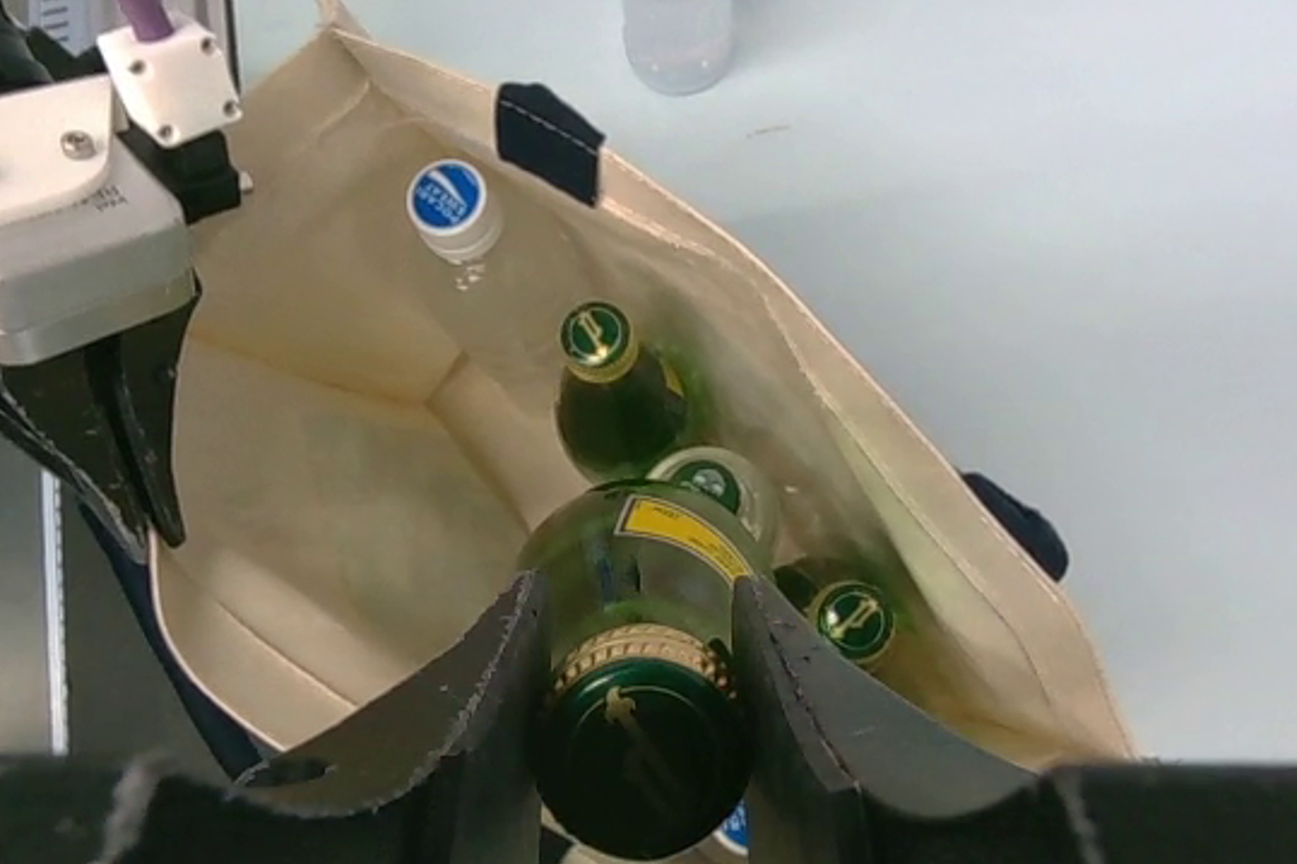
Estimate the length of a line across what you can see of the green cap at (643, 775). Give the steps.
Actual span ≈ 2.9 cm
Edges: (629, 626), (652, 858)
Span in pixels = sqrt((652 - 629)^2 + (858 - 626)^2) = 233 px
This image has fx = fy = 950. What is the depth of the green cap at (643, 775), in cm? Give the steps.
Distance = focal length * actual span / span in pixels = 950 * 2.9 / 233 = 11.8 cm
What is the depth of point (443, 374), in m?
0.518
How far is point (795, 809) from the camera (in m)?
0.093
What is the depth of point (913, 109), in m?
0.544
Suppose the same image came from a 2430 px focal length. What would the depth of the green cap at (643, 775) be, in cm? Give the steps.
Distance = focal length * actual span / span in pixels = 2430 * 2.9 / 233 = 30.2 cm
